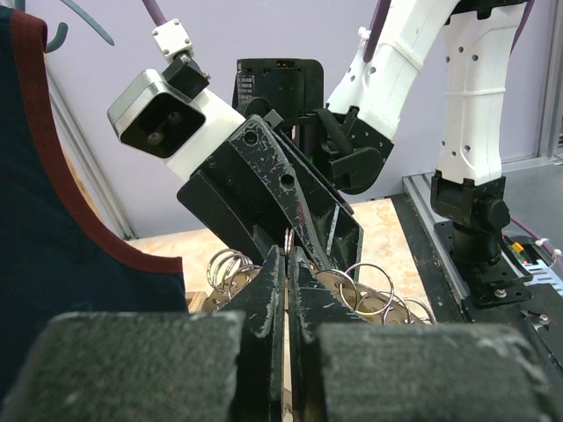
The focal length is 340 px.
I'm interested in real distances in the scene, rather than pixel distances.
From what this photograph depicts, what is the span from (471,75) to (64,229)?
0.435m

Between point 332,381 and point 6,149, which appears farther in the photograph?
point 6,149

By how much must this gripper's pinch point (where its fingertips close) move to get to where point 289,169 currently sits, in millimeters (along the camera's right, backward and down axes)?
(1, -41, -42)

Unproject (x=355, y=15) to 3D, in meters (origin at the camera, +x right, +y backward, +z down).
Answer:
(0.132, -0.643, -0.370)

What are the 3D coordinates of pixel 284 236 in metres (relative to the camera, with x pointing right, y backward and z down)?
(-0.001, -0.209, 0.015)

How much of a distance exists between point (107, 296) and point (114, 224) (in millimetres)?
667

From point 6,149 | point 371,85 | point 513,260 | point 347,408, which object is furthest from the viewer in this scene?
point 513,260

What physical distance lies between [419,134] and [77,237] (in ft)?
2.249

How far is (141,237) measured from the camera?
95.2 centimetres

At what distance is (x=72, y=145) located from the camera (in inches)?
31.94

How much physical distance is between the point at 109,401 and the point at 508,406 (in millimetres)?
34

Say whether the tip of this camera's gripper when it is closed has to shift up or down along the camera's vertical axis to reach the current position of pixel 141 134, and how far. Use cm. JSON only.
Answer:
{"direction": "up", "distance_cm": 6.4}

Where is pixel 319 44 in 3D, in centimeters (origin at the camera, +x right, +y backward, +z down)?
(6.7, -67.4, -33.0)

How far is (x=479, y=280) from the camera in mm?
473

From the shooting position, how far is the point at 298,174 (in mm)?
210

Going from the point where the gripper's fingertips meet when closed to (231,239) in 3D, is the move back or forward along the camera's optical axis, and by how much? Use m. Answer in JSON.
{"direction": "forward", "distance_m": 0.052}

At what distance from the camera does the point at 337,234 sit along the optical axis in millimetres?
217

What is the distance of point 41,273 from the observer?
29.0 cm

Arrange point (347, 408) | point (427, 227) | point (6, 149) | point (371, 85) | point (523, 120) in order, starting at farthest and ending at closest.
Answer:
1. point (523, 120)
2. point (427, 227)
3. point (371, 85)
4. point (6, 149)
5. point (347, 408)

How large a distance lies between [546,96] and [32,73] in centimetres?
83.4

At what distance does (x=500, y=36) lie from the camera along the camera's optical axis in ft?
1.158

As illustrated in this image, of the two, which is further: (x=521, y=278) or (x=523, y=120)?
(x=523, y=120)

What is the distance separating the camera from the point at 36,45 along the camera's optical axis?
0.233m

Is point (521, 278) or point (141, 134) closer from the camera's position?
point (141, 134)

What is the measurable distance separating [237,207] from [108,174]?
0.789 m

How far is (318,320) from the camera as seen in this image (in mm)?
75

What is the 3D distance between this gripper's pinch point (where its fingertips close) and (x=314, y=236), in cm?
3.9
